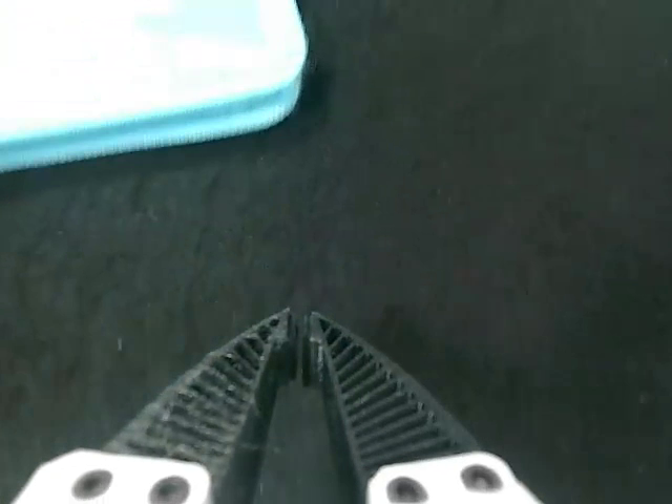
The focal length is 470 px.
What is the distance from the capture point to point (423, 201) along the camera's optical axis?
19.0 centimetres

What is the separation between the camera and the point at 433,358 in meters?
0.170

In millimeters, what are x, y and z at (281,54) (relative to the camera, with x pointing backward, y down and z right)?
(-198, -83, -26)

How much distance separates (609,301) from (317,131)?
13.2 cm

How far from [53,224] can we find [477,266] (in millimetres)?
160

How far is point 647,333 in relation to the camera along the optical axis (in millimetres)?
177

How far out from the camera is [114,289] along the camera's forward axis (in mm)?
171

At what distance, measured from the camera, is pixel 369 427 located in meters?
0.088

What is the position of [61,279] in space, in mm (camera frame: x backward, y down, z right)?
(-171, 10, -102)

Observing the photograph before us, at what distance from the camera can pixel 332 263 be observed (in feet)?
0.588

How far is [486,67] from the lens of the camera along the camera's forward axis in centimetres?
21.1

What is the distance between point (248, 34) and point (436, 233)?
11.9 centimetres

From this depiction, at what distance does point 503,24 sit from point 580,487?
19.3cm

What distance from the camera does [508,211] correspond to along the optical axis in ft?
0.623

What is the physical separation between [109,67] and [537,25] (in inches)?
7.48

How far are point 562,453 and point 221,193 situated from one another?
15.5 cm

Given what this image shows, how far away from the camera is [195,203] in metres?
0.184

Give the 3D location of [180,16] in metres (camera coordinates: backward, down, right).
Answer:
(-0.209, -0.104, -0.073)
